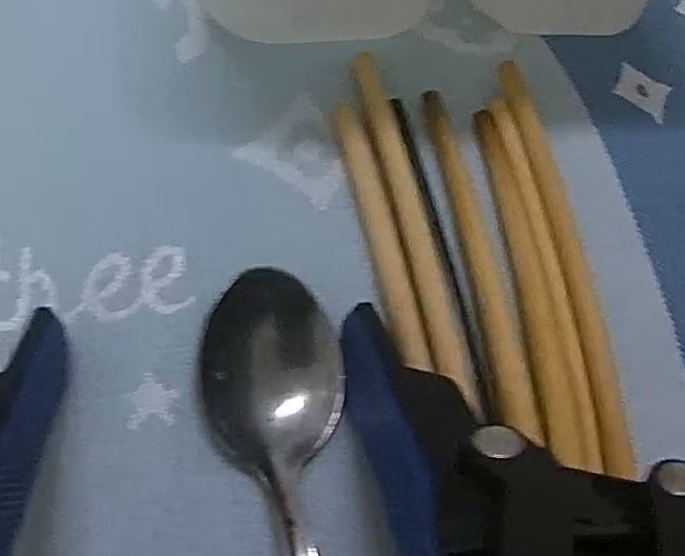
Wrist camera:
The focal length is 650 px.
Tell me the distance from the viewpoint to the spot at pixel <437, 551>.
=> 0.075 metres.
Of the spot at pixel <576, 186> and the spot at pixel <294, 440>, which lies nearer to the camera?
=> The spot at pixel <294, 440>.
How much distance separates the camera from the spot at pixel <634, 167>?
=> 0.162 metres.
How far off is the spot at pixel <400, 131> from whoever took this picture?
=> 0.152 metres.
Tell me the distance from the viewpoint to the spot at pixel <619, 8>.
=> 0.173 metres.
How far is the spot at pixel <391, 66> away from the spot at pixel <576, 186>?
=> 0.058 metres.
What depth would a depth sensor at the camera report for the spot at pixel <391, 66>?
=> 0.164 metres.
